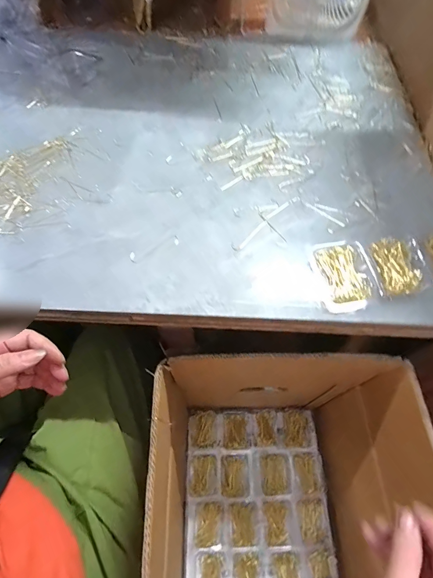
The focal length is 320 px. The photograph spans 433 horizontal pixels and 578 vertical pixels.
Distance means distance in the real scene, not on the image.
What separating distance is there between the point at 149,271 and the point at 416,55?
1.963 feet

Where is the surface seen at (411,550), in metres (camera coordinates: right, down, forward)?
(0.161, 0.216, 0.260)

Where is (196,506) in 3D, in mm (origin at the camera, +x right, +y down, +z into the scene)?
(-40, 440, 640)

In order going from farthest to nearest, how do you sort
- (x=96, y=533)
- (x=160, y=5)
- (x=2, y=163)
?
(x=160, y=5) → (x=2, y=163) → (x=96, y=533)

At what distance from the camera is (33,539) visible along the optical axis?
0.326 metres

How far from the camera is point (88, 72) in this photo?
22.12 inches

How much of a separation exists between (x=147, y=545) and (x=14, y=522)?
0.464ft

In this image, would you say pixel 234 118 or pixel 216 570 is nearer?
pixel 234 118

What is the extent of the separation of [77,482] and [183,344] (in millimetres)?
224

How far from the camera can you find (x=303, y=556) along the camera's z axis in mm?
608

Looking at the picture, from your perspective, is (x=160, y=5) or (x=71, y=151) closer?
(x=71, y=151)

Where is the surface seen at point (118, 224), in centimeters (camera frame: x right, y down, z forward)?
(-12.6, -8.3, 41.2)

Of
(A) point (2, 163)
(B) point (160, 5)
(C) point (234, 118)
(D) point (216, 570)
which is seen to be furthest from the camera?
(B) point (160, 5)

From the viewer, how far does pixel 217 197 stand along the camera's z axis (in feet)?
1.452

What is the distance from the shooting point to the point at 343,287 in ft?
1.186

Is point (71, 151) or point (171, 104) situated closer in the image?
point (71, 151)

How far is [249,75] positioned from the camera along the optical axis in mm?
581

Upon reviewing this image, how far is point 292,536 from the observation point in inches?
24.59

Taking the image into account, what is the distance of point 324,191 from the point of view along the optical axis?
1.487 feet

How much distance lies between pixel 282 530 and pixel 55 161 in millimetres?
777

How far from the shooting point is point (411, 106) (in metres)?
0.551

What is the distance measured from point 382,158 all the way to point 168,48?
1.508 feet

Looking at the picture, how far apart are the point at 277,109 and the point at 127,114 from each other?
251 mm
